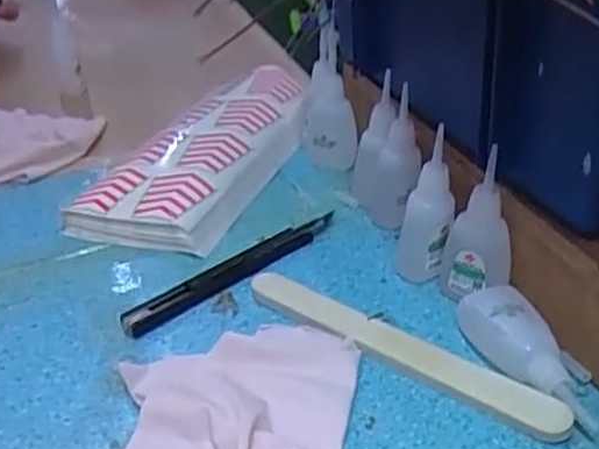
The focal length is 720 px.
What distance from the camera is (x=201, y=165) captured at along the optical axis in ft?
1.55

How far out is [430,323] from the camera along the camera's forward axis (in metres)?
0.37

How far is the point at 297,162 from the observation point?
51.0 cm

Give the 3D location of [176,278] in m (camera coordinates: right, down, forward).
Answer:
(-0.068, 0.030, 0.401)

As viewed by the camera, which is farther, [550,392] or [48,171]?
[48,171]

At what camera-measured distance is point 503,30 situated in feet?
1.01

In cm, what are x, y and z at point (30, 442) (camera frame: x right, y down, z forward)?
(-11.7, 9.5, 31.8)

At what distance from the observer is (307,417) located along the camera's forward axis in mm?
314

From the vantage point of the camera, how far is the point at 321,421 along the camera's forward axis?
0.31 m

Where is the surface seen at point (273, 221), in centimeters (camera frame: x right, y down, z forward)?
(-1.6, -0.2, 44.3)

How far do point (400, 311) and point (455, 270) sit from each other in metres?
0.04

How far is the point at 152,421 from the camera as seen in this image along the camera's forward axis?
32.0 cm

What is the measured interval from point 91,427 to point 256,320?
0.10m

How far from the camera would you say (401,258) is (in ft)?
1.31

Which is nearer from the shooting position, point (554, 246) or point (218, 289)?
point (554, 246)

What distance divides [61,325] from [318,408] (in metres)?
0.15

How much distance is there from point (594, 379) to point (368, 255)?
145 mm

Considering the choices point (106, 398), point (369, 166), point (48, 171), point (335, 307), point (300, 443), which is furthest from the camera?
point (48, 171)

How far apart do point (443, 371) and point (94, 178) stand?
27.3 cm

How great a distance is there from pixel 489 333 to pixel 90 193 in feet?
0.87

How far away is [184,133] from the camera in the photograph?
509mm

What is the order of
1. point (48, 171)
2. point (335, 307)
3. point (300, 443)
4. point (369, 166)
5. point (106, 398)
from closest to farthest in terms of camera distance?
point (300, 443)
point (106, 398)
point (335, 307)
point (369, 166)
point (48, 171)

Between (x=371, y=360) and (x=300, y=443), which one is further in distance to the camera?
(x=371, y=360)
